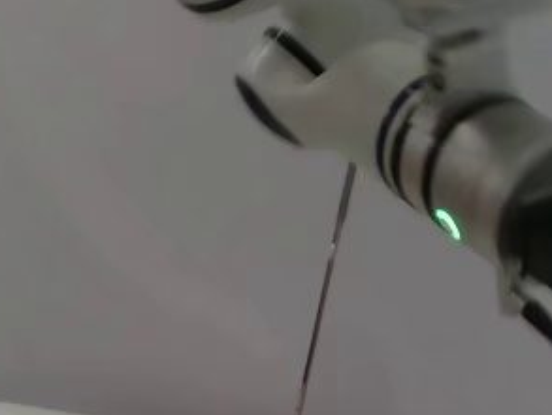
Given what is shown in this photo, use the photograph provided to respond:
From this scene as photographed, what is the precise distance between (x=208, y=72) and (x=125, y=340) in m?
0.181

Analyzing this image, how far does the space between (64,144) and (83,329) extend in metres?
0.119

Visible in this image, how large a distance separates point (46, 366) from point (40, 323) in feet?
0.093

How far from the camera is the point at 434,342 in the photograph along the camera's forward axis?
2.461 ft

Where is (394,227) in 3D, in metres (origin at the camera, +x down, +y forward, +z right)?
(0.013, 0.740, 0.077)

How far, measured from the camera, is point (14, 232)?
0.743 meters

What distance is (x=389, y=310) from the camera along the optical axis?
0.747 metres

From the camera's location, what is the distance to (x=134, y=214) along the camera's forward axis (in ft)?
2.430

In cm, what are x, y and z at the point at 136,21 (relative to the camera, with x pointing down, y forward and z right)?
(-11.7, 72.5, -8.7)

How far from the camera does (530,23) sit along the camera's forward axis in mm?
714

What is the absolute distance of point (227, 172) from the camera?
736mm

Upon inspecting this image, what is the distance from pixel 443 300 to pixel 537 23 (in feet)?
0.625

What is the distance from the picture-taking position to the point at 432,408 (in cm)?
75.6

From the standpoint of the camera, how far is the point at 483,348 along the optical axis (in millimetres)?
750

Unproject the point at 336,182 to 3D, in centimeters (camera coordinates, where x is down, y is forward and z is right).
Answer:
(-1.6, 73.6, 3.9)

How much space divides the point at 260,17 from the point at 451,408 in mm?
285

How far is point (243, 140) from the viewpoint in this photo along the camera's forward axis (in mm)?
733
